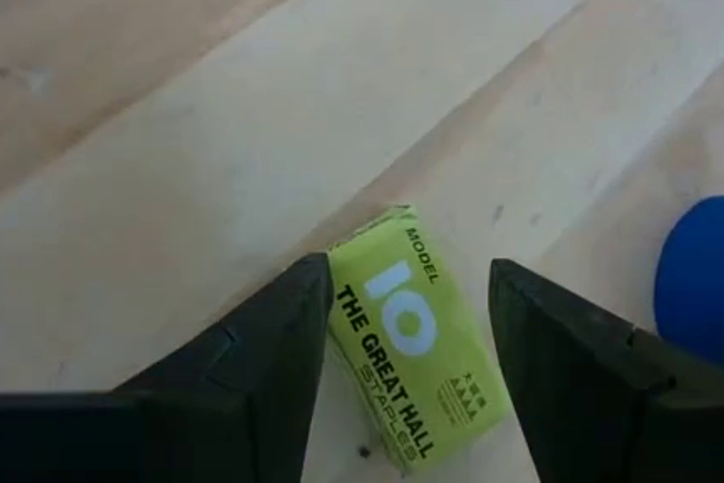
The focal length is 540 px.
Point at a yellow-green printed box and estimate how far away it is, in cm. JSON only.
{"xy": [414, 353], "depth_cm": 11.1}
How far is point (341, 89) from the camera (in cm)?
11.9
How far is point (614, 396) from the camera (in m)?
0.06
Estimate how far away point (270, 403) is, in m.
0.07
